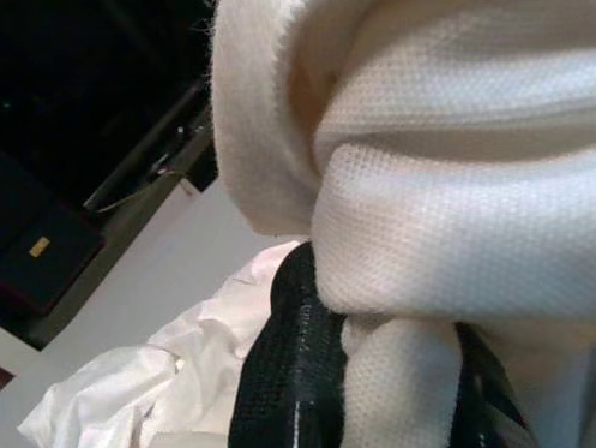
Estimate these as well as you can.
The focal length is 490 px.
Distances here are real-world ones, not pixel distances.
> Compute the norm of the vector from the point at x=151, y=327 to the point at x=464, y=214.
50.3 centimeters
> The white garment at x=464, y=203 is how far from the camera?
5.3 centimeters
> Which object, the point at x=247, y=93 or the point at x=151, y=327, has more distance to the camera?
the point at x=151, y=327
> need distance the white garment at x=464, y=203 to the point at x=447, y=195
0.2 centimeters
